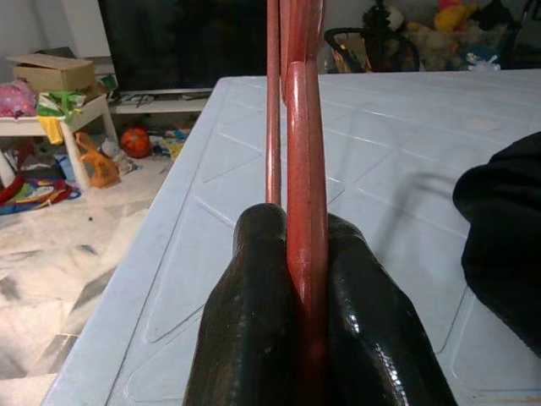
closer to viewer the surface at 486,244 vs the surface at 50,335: The surface at 486,244.
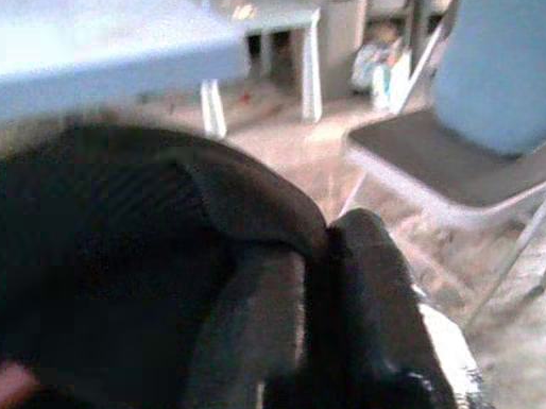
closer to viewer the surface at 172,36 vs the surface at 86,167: The surface at 86,167.
